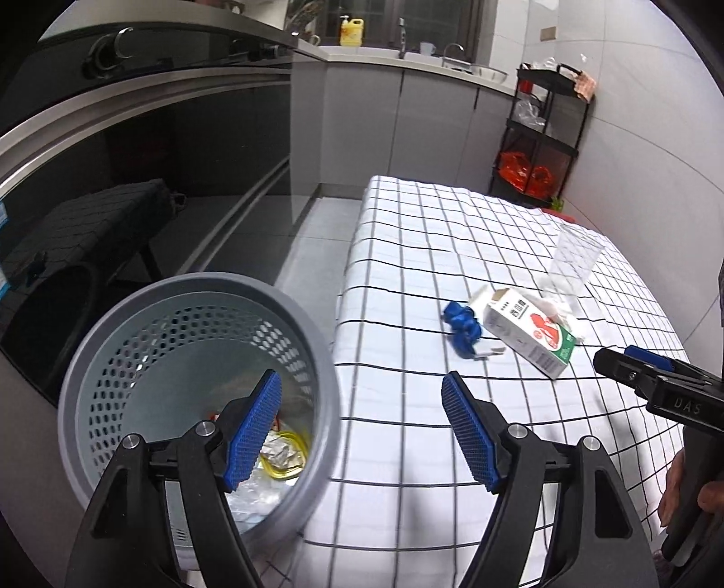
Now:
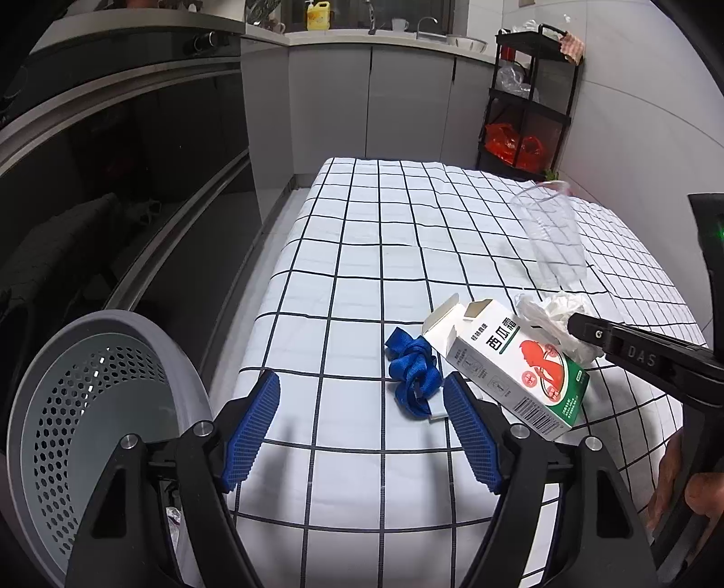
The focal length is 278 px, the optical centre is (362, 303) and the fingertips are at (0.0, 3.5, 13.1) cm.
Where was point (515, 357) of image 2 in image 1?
[528, 322]
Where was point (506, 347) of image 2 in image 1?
[522, 315]
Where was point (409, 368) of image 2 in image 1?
[464, 321]
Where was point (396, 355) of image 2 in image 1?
[452, 316]
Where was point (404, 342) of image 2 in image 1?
[458, 308]
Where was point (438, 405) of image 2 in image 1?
[480, 348]
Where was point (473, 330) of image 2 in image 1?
[500, 305]
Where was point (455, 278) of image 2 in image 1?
[483, 277]
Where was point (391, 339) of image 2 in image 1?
[448, 307]
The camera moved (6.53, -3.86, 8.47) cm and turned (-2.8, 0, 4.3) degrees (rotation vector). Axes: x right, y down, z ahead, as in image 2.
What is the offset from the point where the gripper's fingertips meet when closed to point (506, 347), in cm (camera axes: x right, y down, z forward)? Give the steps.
Same point in image 1: (522, 315)
Lens distortion: too large to triangulate
Estimated depth ≈ 15.9 cm
Right of the camera ≈ 9.2 cm
Down from the camera ≈ 2.8 cm
Offset = (right, down, depth) - fingertips = (9.2, 2.8, 15.9) - (0.0, 3.5, 13.1) = (9.2, -0.7, 2.8) cm
Would closing now pinch that exact spot? no
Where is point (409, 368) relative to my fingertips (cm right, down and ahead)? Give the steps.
Same point in image 1: (464, 321)
Lens distortion: small
Corrected for the turn = (464, 321) rotated by (2.8, 0, -4.3) degrees = (464, 300)
Disparity in y = 300 - 368 = -68 px
Pixels from centre = 300 - 303 = -3 px
Depth = (focal length · move down - pixels from centre · move ahead) / disparity = (278 · (-3.86) - (-3) · 8.47) / (-68) = (-1073.08 - (-25.41)) / (-68) = -1047.67 / (-68) = 15.4 cm
Right of the camera ≈ 2.7 cm
Down from the camera ≈ 3.7 cm
Offset = (right, down, depth) - fingertips = (2.7, 3.7, 15.4) - (0.0, 3.5, 13.1) = (2.7, 0.2, 2.3) cm
Would closing now pinch that exact spot? no
